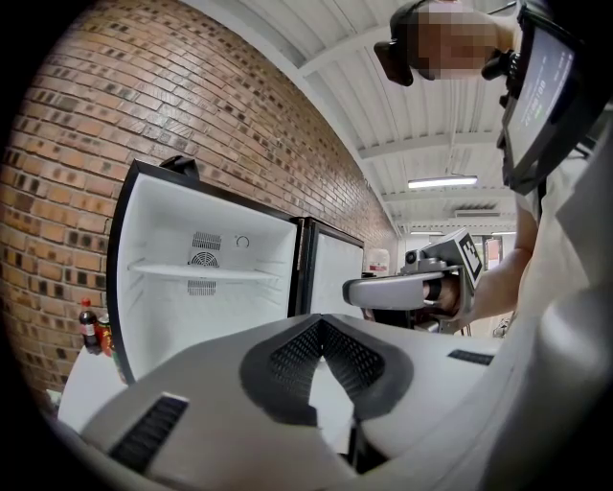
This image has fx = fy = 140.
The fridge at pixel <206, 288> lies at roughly 37.8 cm from the camera.
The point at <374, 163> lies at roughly 223.4 cm from the camera.
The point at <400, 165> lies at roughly 216.1 cm from the camera.
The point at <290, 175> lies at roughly 85.7 cm from the camera.
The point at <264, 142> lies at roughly 68.7 cm from the camera.
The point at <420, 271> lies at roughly 16.4 cm from the camera.
